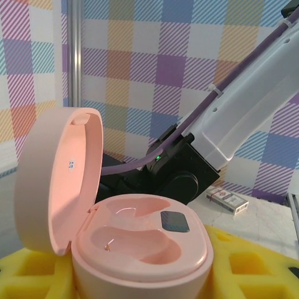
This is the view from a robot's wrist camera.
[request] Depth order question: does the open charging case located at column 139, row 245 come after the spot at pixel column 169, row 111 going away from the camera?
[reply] no
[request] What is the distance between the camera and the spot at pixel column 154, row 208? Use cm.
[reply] 9.2
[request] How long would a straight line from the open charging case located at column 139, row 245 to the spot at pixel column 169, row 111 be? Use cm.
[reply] 72.9
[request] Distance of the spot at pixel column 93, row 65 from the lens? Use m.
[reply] 0.829
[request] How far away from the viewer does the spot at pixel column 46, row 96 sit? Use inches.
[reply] 30.2
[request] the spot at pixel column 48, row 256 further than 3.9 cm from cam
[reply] yes
